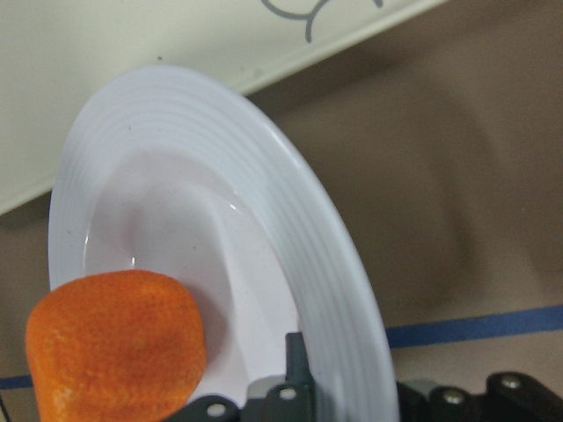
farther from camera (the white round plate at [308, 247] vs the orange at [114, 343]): orange
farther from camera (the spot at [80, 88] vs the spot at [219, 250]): spot at [80, 88]
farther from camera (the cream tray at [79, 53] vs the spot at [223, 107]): cream tray at [79, 53]
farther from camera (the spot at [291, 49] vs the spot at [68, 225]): spot at [68, 225]
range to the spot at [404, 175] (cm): 16.7
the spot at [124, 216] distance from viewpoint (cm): 18.9
